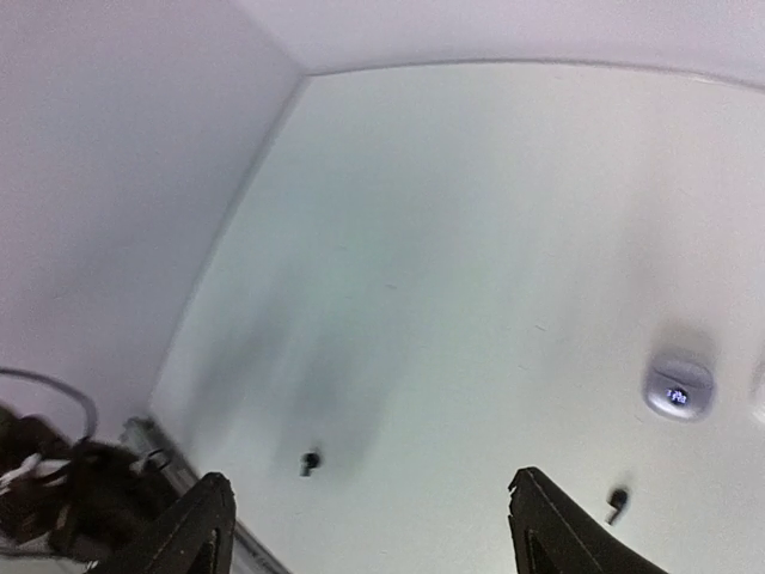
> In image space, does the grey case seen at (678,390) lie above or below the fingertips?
above
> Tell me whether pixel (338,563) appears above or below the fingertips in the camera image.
below
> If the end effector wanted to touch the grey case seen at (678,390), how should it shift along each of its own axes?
24.2 centimeters to the right, 9.8 centimeters down, 13.0 centimeters forward
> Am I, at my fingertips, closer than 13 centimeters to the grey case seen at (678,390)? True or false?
false
